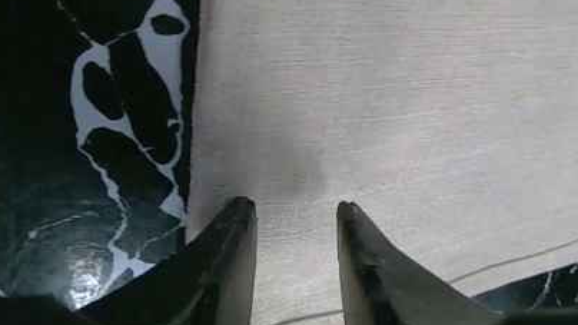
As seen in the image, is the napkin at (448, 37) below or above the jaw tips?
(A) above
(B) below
A
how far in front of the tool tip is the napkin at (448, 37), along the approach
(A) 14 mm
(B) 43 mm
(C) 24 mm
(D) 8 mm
B
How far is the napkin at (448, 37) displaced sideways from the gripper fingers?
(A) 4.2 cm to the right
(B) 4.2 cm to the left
A
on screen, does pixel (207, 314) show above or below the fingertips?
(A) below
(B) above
A
